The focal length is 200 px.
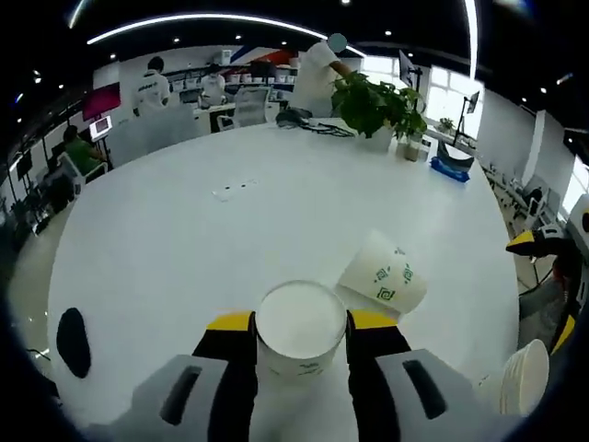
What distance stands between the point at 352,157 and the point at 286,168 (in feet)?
0.770

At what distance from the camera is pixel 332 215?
32.4 centimetres

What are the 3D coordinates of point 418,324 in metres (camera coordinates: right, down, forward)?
(0.136, 0.118, 0.167)

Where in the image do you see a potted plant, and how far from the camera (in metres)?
[373,103], 0.524 metres

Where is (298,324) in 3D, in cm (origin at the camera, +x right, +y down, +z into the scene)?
(0.0, 5.5, 9.3)

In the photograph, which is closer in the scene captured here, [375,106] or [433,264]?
[433,264]

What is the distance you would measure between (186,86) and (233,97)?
1.236 meters

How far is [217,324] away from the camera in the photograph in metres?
0.084

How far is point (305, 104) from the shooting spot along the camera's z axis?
4.116 ft

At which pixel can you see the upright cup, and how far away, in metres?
(300,330), 0.091 metres

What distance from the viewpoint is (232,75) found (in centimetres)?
370.2

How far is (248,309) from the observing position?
0.184 metres

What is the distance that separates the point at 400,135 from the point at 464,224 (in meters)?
0.487

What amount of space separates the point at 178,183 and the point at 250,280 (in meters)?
0.332

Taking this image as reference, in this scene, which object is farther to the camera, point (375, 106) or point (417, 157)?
point (417, 157)

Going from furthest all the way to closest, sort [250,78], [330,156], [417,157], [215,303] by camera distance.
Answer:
[250,78], [417,157], [330,156], [215,303]

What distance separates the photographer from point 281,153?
566 millimetres

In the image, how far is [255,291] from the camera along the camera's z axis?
20.3 cm

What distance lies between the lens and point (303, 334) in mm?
89
